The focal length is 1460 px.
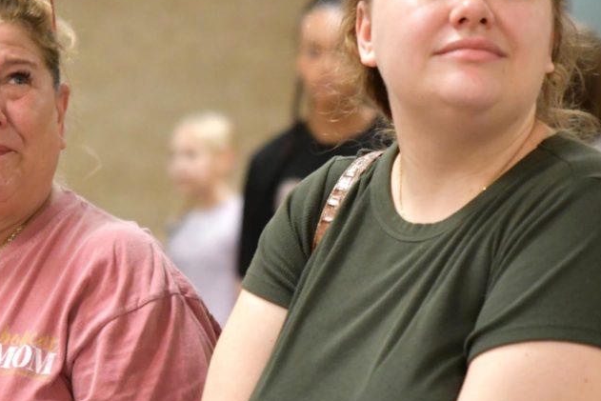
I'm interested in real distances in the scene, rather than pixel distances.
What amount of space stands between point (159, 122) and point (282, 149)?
10.7 feet

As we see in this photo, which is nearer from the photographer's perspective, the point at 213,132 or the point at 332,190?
the point at 332,190

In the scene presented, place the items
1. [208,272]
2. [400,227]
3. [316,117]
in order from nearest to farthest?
[400,227]
[316,117]
[208,272]

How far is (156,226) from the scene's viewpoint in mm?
6752

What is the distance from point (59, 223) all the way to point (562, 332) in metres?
0.87

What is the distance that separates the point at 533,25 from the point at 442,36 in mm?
106

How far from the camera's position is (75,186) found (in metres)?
6.67

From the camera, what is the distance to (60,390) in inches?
75.6

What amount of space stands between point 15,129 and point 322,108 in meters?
1.40

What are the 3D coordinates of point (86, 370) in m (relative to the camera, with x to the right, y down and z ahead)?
(-0.28, 0.22, 1.91)

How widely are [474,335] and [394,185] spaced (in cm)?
30

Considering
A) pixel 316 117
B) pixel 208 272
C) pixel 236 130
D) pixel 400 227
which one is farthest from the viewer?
pixel 236 130

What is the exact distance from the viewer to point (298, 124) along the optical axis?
358cm

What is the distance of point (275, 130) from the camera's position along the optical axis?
6607 mm

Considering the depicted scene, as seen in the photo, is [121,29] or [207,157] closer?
[207,157]

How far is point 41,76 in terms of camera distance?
82.8 inches

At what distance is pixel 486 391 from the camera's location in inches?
57.8

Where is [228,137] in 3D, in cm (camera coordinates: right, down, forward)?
(-28, -24, 562)

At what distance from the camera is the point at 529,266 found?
1.52 metres

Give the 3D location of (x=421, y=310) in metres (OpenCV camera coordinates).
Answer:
(0.13, 0.12, 1.60)

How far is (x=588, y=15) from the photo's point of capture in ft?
30.5

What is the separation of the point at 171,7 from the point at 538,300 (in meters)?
5.40
